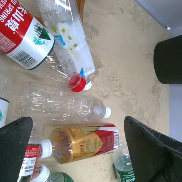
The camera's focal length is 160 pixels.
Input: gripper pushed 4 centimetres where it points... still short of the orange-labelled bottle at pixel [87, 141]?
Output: Yes.
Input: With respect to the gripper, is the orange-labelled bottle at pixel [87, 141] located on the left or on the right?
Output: Right.
